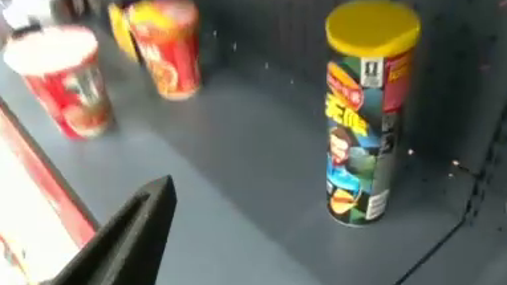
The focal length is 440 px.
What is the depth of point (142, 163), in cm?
52.5
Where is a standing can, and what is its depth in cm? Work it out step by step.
Location: (361, 113)
Edge pixels: (325, 112), (402, 112)
Apparent size = 402 - 325 = 77 px
Physical size ≈ 6.7 cm
Distance from the camera = focal length × physical size / apparent size = 440 × 6.7 / 77 = 38.3 cm
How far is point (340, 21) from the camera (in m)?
0.341
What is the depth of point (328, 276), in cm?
42.7
